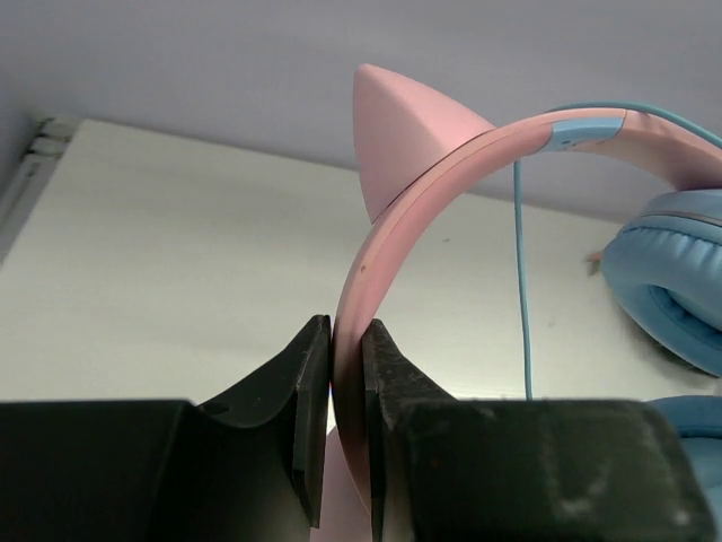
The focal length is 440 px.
For the point at (151, 121) versus the pink headband at (451, 169), the deeper object is the point at (151, 121).
Looking at the point at (67, 139) and the point at (138, 409), the one further back is the point at (67, 139).
Of the pair the point at (120, 379) and the point at (392, 379), the one farther out is the point at (120, 379).
From the lens, the point at (260, 272) is about 20.7 in away.
By my estimate, the point at (449, 346) is 20.8 in from the camera.
